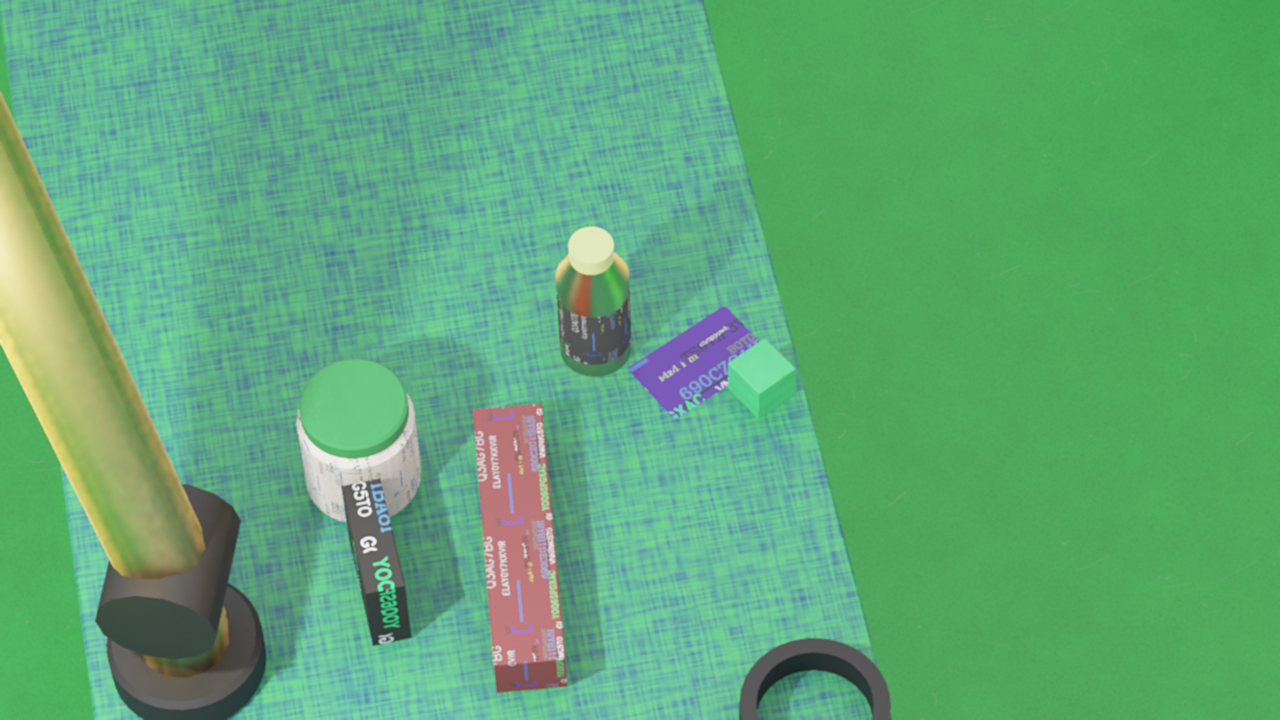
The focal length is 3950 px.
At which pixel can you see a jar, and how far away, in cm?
[358,434], 258.9 cm

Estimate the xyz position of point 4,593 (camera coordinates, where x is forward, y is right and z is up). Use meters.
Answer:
(3.420, -0.550, -0.202)

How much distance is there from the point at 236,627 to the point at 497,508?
19.0 cm

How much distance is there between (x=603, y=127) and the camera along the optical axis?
2846 mm

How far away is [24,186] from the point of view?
7.076ft

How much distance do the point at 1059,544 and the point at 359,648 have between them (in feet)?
3.24

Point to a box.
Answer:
(376,562)

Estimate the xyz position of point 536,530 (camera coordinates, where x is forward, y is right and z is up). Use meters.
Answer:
(2.614, -0.068, -0.113)

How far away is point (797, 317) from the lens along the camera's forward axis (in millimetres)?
3568

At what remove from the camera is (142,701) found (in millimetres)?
2554

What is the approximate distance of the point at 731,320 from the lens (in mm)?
2750

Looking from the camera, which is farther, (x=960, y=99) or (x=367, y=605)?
(x=960, y=99)

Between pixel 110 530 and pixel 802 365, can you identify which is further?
pixel 802 365

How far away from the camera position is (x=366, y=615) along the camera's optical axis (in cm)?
260.9

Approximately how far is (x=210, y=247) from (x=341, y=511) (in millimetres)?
255

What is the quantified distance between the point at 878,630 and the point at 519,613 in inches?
33.78

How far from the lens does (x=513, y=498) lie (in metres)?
2.63

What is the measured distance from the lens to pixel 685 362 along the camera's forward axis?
273.1 centimetres

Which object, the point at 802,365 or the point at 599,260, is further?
the point at 802,365
